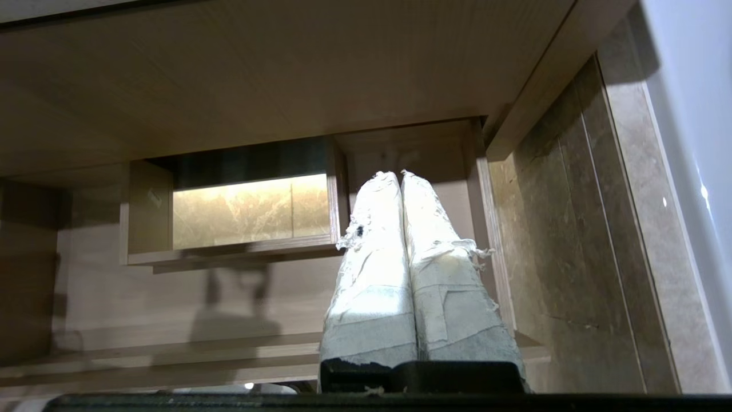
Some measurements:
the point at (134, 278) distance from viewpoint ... 79 centimetres
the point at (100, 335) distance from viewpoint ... 78 centimetres
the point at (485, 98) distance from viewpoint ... 52 centimetres
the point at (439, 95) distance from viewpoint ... 49 centimetres
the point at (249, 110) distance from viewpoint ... 48 centimetres
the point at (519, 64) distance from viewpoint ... 43 centimetres
